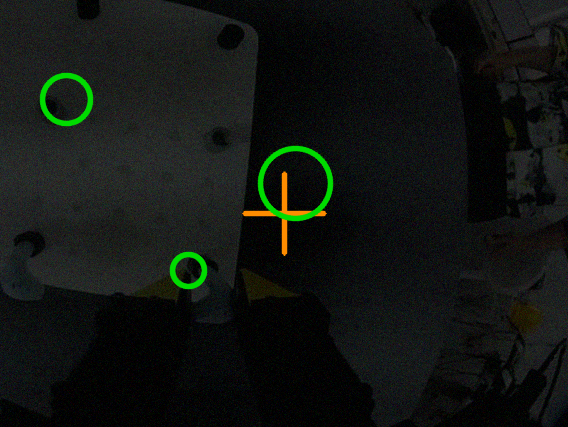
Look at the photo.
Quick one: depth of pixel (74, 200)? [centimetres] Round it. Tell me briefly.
About 9 centimeters from the camera.
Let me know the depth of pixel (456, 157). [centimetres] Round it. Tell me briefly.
Estimated at 32 centimeters.
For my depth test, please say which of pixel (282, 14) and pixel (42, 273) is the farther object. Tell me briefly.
It would be pixel (282, 14).
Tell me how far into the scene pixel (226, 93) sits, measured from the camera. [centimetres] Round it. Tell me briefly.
Depth: 13 centimeters.
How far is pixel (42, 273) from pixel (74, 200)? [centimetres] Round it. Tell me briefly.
It comes to 4 centimeters.
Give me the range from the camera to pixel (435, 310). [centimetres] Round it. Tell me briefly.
It's about 30 centimeters away.
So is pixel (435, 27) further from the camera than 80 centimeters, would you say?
Yes.
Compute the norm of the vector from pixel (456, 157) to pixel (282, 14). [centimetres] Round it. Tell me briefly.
30 centimeters
